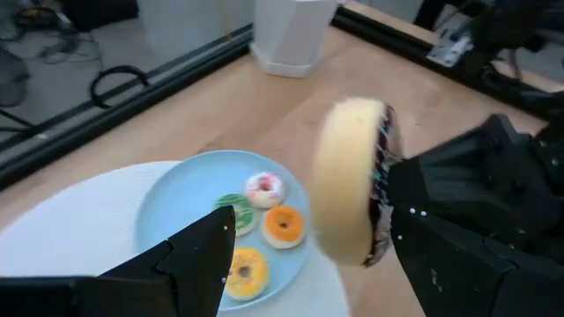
Query: Is the distance from the camera to the spot at (63, 94) smaller than the distance from the camera to the spot at (424, 245)?
Result: No.
Query: Report the depth value at the spot at (369, 60).
Result: 59.1 centimetres.
Query: how much further is the spot at (471, 57) than the spot at (483, 150) from the cam
Result: 40.7 centimetres.
Query: Measure how far the spot at (84, 59) and the spot at (389, 198) are from each other.
Result: 220.0 centimetres.
Query: What's the depth of the spot at (389, 198) in this frame?
Result: 15.5 centimetres.
Query: Give the depth of the spot at (84, 59) relative to the camera.
Result: 178.3 centimetres.
